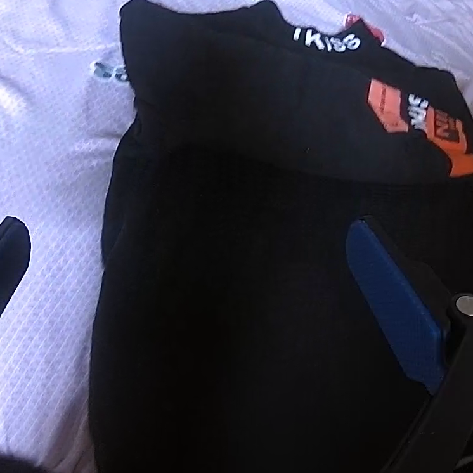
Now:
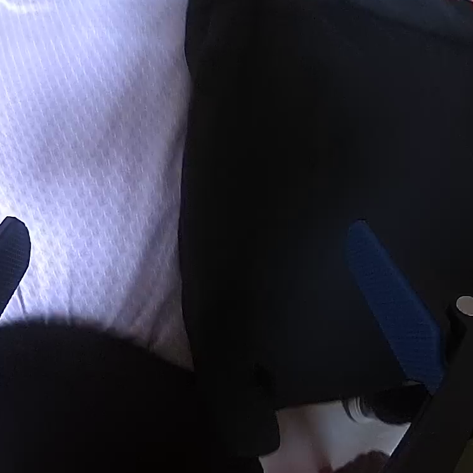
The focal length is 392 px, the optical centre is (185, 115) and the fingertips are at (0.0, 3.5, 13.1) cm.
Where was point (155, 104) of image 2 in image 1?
[73, 297]
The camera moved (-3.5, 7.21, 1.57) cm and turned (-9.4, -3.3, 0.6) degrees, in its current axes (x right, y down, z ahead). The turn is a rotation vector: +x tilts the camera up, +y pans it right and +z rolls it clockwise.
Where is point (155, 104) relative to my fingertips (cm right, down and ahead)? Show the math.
In image 1: (73, 297)
Lens distortion: too large to triangulate
Estimated depth ~ 19.3 cm
Right of the camera = (x - centre x) * depth / focal length = (155 - 185) * 19.3 / 392 = -1.5 cm
Down from the camera = (y - centre y) * depth / focal length = (104 - 115) * 19.3 / 392 = -0.5 cm
Offset = (right, down, depth) - fingertips = (-1.5, -0.5, 19.3) - (0.0, 3.5, 13.1) = (-1.5, -4.0, 6.2) cm
Would closing now pinch that exact spot? no
